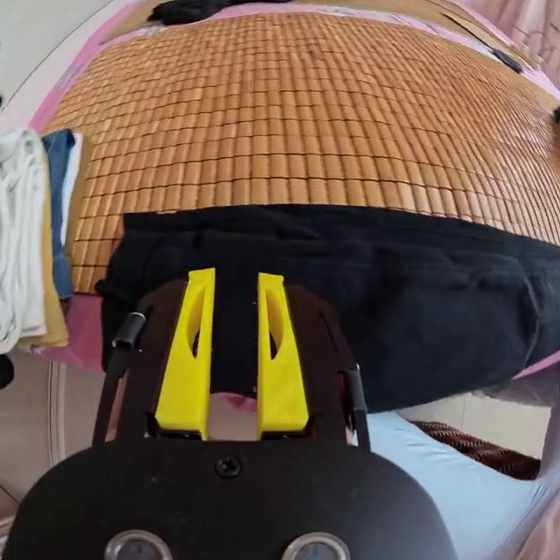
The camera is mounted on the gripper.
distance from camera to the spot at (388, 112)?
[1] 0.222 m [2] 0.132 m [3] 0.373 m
[3]

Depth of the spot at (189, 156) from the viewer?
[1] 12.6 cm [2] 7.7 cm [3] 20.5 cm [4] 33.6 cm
[4]

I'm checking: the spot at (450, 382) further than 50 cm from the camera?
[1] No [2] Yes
[1]

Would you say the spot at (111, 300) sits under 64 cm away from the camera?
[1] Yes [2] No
[1]

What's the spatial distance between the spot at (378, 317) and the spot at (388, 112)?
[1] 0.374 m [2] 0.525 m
[1]

